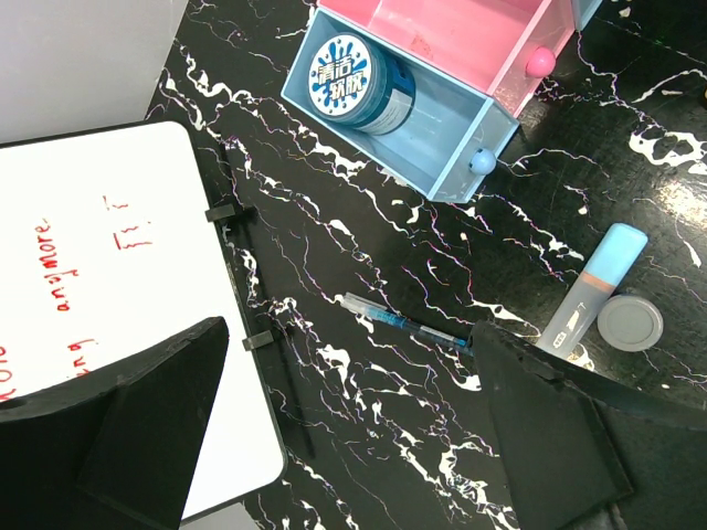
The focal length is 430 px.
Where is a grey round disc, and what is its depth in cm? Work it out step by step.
Position in the image: (630, 322)
Opposite edges: (630, 296), (630, 351)
Size in pixels = 351 - 296 = 55 px
Real size ≈ 3.2 cm
Depth = focal length × real size / size in pixels = 430 × 3.2 / 55 = 25.0 cm
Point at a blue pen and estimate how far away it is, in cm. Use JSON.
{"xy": [403, 322], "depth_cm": 38.2}
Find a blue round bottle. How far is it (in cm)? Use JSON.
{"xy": [359, 88], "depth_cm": 31.7}
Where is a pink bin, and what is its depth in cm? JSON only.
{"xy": [464, 33], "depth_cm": 34.5}
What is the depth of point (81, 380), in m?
0.088
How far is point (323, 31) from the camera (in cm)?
34.2
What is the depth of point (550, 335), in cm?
31.5
